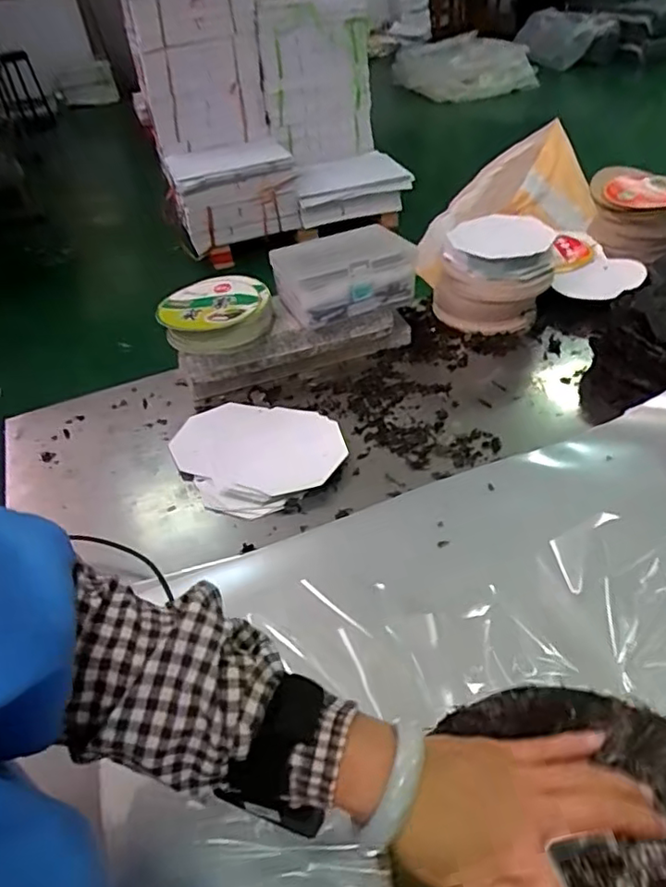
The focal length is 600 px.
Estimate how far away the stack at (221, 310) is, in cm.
83.0
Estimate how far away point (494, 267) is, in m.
0.849
